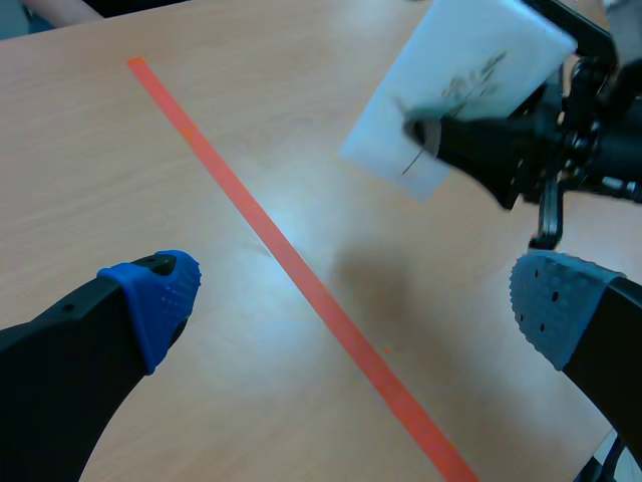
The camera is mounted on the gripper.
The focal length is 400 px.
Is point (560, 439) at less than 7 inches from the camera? No
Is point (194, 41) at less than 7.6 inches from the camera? No
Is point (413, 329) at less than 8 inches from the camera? No
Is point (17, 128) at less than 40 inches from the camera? Yes
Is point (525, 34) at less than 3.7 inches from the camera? No
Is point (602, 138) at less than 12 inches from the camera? Yes
